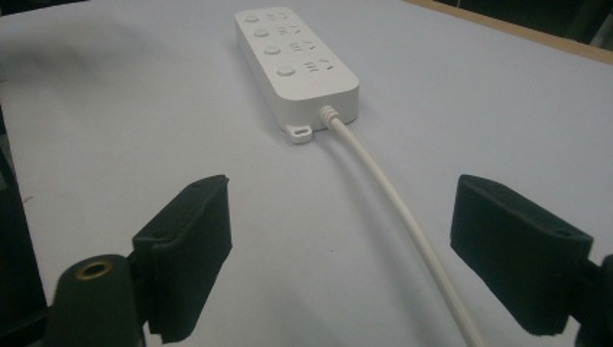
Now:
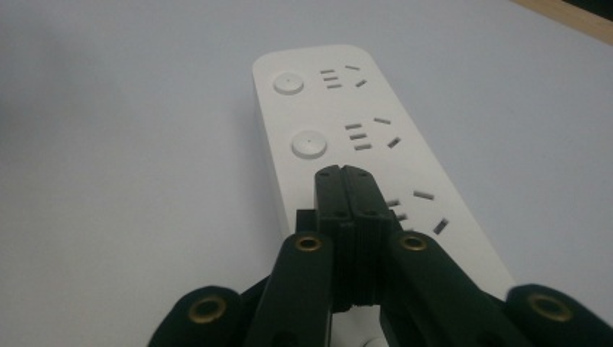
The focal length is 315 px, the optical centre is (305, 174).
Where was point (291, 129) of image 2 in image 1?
[266, 47]
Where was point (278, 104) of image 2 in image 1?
[260, 42]
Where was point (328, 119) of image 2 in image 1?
[282, 43]
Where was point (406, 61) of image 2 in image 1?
[329, 37]
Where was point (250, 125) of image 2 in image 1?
[248, 64]
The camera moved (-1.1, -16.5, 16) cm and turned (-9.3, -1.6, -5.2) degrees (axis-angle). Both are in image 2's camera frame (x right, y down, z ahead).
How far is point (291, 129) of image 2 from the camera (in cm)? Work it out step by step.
Same point in image 1: (266, 47)
Lens distortion: small
Corrected for the turn = (266, 47) rotated by (9.3, 1.6, 5.2) degrees = (287, -20)
Parallax in y = -20 - 129 = -149 px
Pixels from centre = -20 - 174 = -194 px
Depth = (focal length * move down - pixels from centre * move ahead) / parallax = (315 * (-16.5) - (-194) * 16) / (-149) = (-5197.5 - (-3104)) / (-149) = -2093.5 / (-149) = 14.1 cm
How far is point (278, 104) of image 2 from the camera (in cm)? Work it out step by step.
Same point in image 1: (260, 42)
Lens distortion: small
Corrected for the turn = (260, 42) rotated by (9.3, 1.6, 5.2) degrees = (281, -26)
Parallax in y = -26 - 104 = -130 px
Pixels from centre = -26 - 174 = -200 px
Depth = (focal length * move down - pixels from centre * move ahead) / parallax = (315 * (-16.5) - (-200) * 16) / (-130) = (-5197.5 - (-3200)) / (-130) = -1997.5 / (-130) = 15.4 cm
